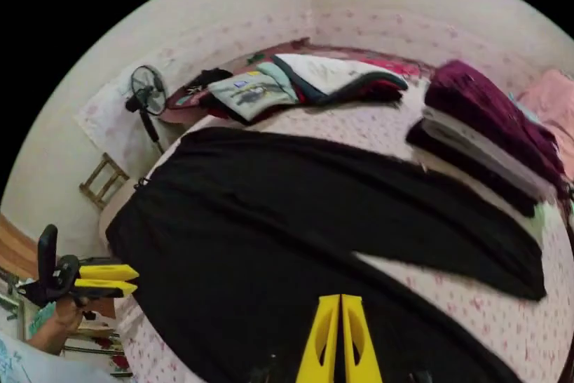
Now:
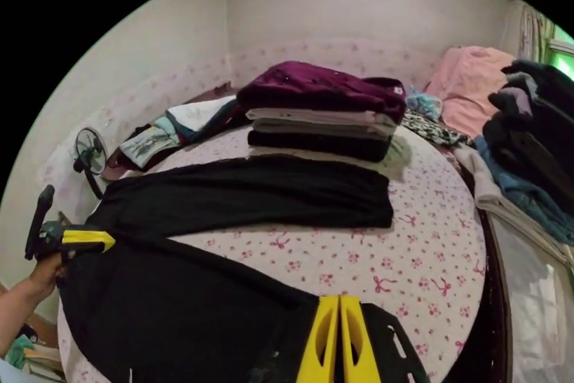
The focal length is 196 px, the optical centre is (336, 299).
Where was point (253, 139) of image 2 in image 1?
[415, 138]
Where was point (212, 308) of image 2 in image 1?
[427, 360]
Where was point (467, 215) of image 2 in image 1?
[571, 293]
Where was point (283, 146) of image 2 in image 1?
[448, 160]
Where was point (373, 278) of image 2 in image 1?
[525, 347]
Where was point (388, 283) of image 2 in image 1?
[531, 352]
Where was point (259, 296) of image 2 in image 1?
[466, 355]
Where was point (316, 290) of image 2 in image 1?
[498, 354]
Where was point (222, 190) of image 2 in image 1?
[405, 204]
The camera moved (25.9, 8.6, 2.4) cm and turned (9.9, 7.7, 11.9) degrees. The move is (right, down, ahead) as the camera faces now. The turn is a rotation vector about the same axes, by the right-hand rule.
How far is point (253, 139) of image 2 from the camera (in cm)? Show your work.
In image 1: (415, 138)
Lens distortion: too large to triangulate
Depth by eye ~ 36.8 cm
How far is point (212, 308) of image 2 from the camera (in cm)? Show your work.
In image 1: (427, 360)
Lens distortion: too large to triangulate
Depth by eye ~ 21.2 cm
